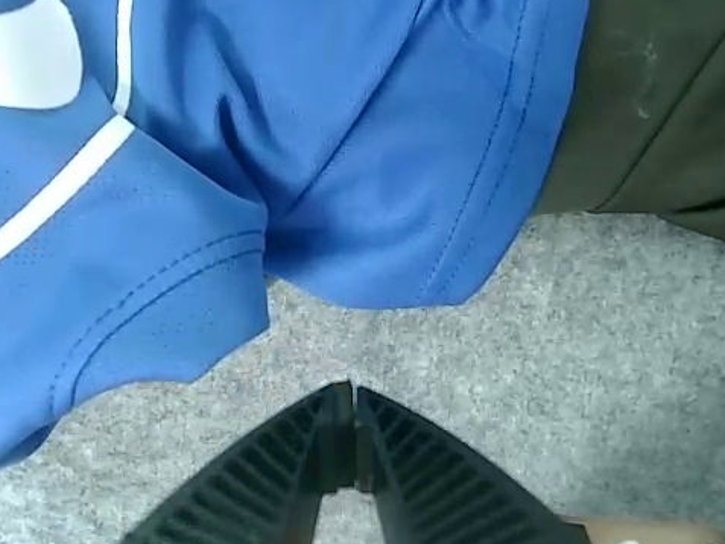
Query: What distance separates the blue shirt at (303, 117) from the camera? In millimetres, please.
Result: about 179 mm
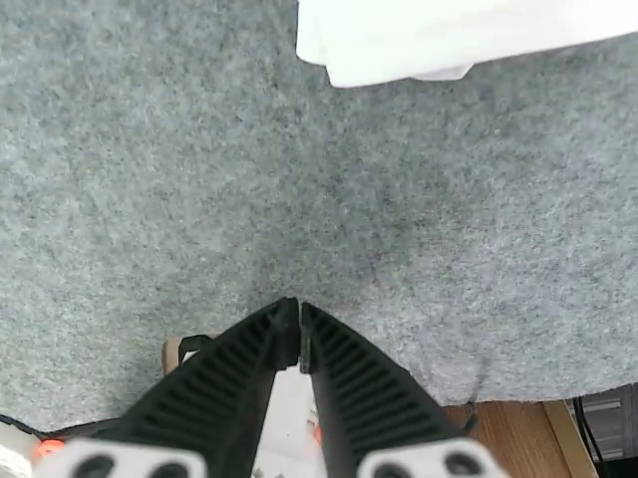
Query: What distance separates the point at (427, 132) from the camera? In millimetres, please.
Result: about 171 mm
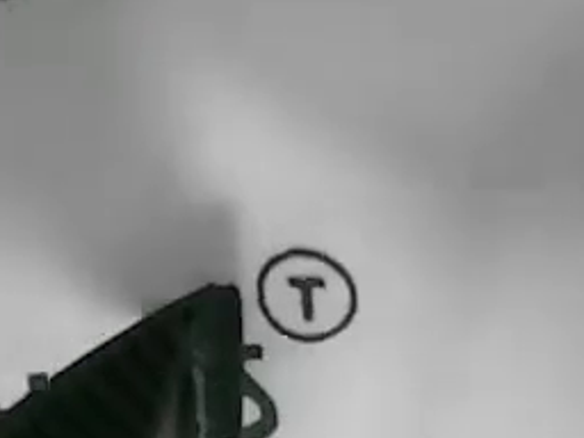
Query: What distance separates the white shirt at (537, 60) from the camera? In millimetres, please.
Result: about 129 mm
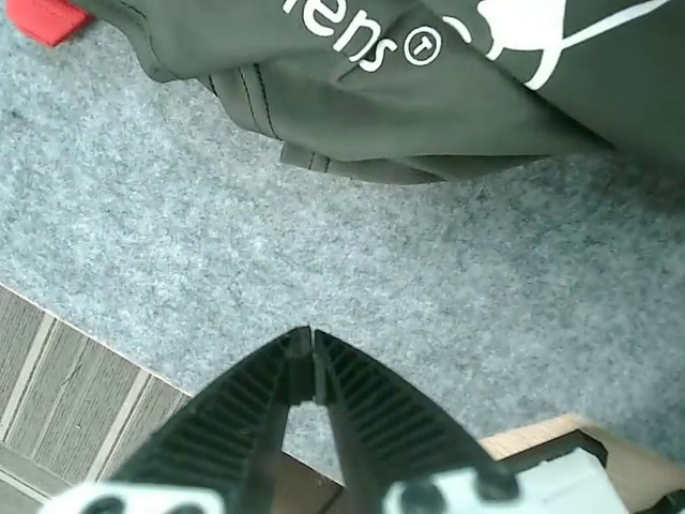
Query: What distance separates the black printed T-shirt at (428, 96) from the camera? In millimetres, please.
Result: about 161 mm
